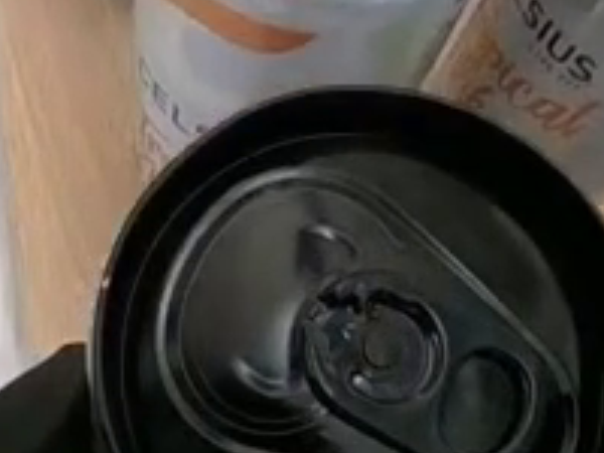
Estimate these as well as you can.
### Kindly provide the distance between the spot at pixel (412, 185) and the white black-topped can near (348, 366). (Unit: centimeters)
2.0 centimeters.

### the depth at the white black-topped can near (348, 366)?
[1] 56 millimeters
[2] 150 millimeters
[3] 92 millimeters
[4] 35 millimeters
3

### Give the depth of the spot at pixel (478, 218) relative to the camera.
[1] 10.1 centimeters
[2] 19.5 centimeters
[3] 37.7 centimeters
1

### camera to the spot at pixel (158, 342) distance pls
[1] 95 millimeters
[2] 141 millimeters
1

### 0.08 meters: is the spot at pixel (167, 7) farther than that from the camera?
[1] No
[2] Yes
2

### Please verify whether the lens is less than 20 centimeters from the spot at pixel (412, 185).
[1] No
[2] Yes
2

